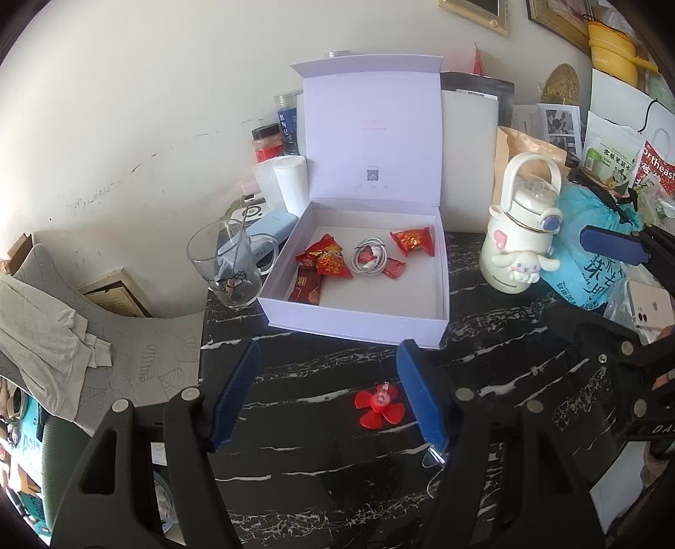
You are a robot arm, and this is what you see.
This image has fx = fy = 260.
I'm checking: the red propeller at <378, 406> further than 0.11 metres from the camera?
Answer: Yes.
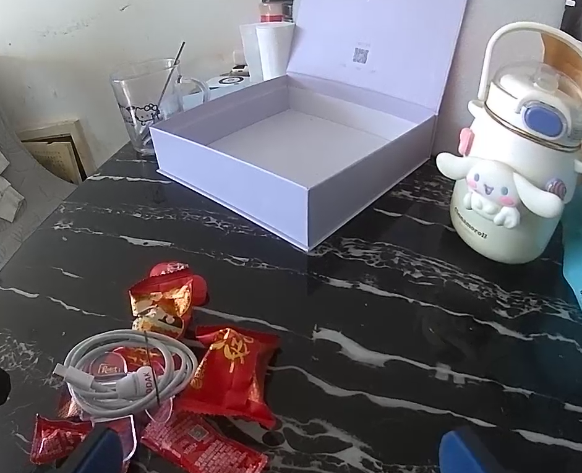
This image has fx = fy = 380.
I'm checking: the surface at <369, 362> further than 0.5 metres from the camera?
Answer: No.
